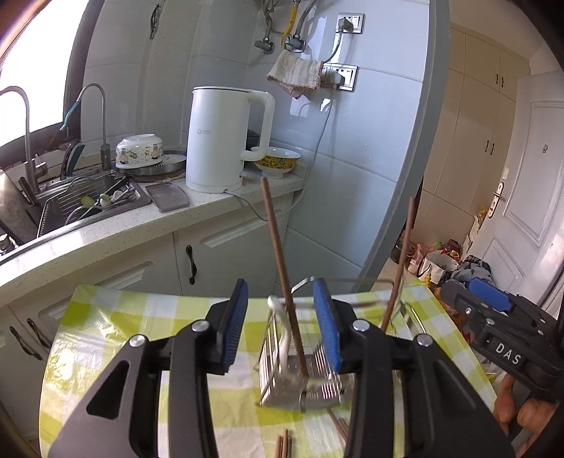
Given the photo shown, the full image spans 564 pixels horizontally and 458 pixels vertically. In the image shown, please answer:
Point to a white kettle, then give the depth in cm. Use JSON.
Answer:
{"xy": [222, 137], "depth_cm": 43.6}

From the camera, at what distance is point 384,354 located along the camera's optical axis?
0.06m

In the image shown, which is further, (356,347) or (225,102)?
(225,102)

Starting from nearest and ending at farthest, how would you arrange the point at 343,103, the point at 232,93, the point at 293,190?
the point at 232,93 → the point at 343,103 → the point at 293,190

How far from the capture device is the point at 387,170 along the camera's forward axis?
0.54m

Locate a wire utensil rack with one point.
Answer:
(300, 379)

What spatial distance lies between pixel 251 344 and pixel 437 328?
398 mm

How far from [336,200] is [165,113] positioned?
0.68 m

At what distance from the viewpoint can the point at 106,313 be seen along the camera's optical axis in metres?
0.26

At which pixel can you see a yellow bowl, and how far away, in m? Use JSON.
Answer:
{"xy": [276, 164], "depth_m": 0.594}

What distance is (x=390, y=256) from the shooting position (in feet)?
6.41

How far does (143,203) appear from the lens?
1.301ft

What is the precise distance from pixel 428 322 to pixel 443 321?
0.06 meters

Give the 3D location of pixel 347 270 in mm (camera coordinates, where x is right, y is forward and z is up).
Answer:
(233, 725, -134)

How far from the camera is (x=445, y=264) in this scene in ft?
4.69

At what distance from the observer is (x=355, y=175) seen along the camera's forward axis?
0.61m

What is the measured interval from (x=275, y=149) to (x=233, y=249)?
346mm

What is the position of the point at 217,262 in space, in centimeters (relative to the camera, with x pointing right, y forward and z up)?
(-18.1, 60.1, -8.9)

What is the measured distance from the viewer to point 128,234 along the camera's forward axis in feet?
1.05

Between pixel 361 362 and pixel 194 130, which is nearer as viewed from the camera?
pixel 361 362

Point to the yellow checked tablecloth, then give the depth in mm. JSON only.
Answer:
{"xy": [116, 320], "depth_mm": 255}
